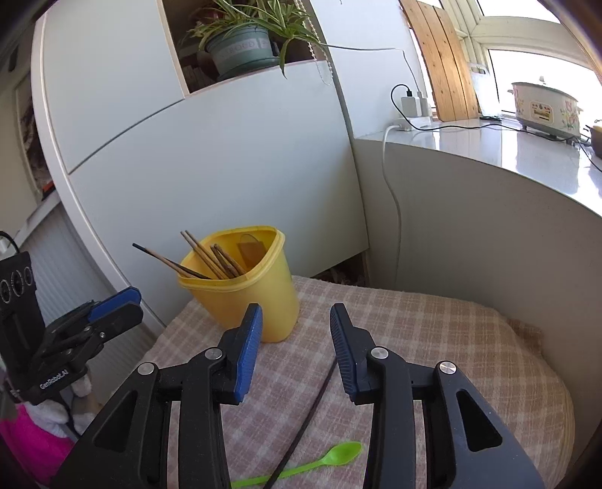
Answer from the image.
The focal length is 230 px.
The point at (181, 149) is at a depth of 38 centimeters.
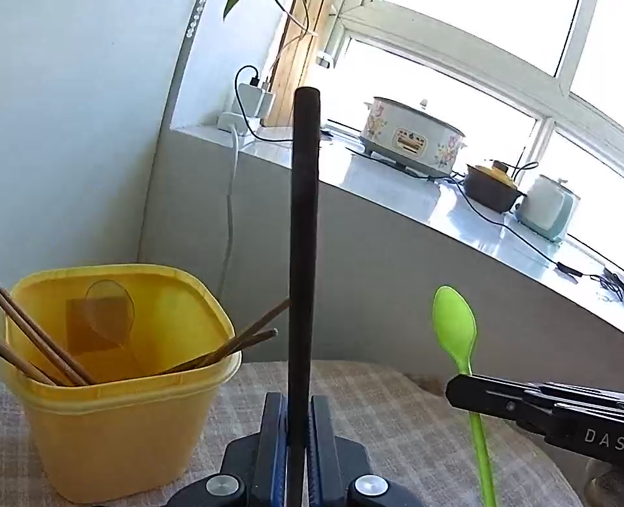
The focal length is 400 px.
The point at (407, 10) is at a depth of 104 centimeters.
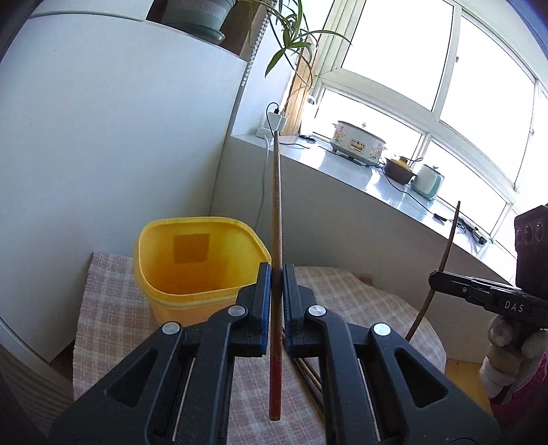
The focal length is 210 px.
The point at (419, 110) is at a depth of 87 centimeters.
